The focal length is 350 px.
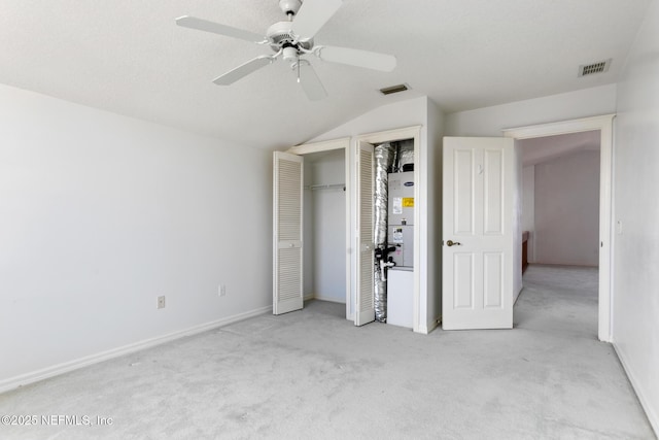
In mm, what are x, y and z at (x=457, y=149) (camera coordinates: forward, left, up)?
(3803, -1380, 754)

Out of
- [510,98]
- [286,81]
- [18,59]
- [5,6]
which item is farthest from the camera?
[510,98]

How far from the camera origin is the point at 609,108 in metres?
3.40

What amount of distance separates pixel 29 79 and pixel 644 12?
4.08 m

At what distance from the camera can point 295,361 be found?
289 cm

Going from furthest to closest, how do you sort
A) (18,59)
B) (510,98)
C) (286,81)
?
(510,98) > (286,81) > (18,59)

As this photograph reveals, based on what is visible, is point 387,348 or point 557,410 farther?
point 387,348

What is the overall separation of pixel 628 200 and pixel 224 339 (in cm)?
364

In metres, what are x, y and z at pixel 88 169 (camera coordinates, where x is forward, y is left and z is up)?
(2.87, 1.96, 0.41)

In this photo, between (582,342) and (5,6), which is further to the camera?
(582,342)

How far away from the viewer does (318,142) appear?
4438 mm

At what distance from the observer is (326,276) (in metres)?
5.28

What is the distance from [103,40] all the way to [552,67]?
3408mm

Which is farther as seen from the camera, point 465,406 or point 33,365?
point 33,365

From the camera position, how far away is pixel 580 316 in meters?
4.16

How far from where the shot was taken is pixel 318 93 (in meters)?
2.26

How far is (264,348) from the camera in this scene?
10.4 ft

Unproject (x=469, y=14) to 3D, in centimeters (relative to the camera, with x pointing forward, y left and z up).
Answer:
(224, -88, 130)

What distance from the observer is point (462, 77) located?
3.20 metres

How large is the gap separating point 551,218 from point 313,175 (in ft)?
24.2

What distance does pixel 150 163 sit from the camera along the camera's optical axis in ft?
10.8

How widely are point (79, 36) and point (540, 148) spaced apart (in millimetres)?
7733

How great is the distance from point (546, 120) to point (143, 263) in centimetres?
425
